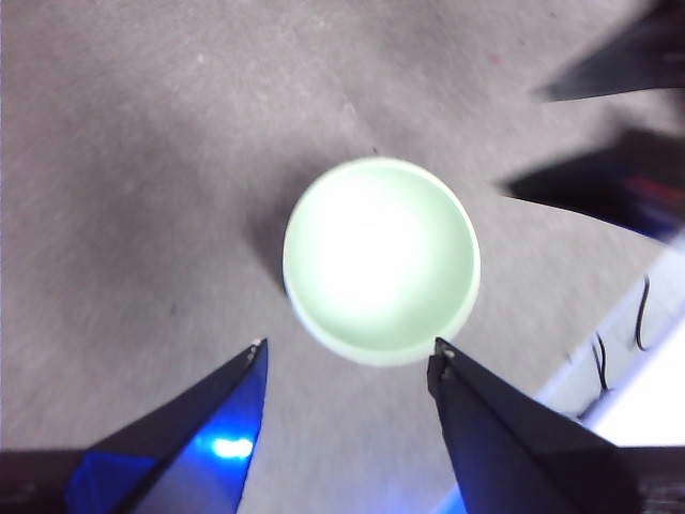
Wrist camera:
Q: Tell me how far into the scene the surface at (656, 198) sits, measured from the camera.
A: About 180mm from the camera.
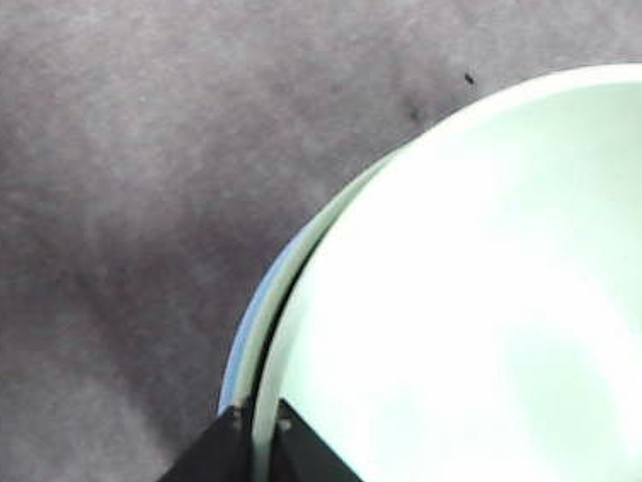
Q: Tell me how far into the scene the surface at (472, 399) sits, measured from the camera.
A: About 167mm from the camera.
